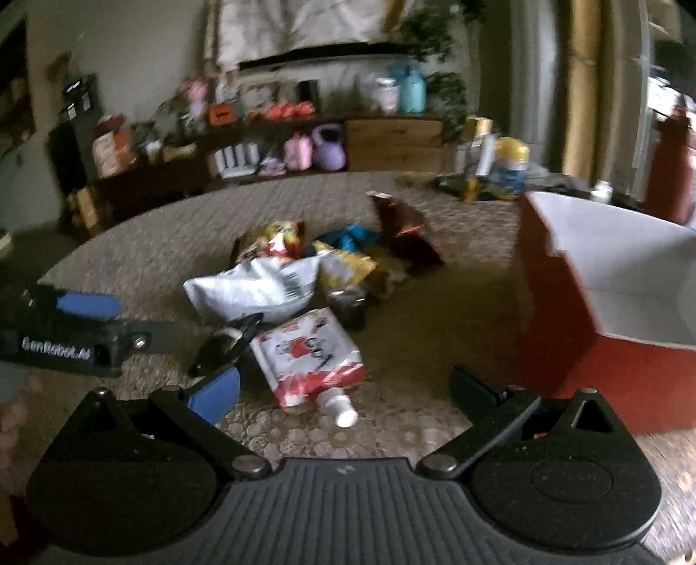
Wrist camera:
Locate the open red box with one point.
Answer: 609,361
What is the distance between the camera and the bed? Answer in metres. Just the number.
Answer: No bed in view
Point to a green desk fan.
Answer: No green desk fan in this image
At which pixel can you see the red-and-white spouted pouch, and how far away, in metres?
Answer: 309,354, 0.24 meters
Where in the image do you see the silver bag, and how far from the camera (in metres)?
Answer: 257,287, 0.29 meters
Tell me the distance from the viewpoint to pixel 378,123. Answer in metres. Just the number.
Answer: 1.48
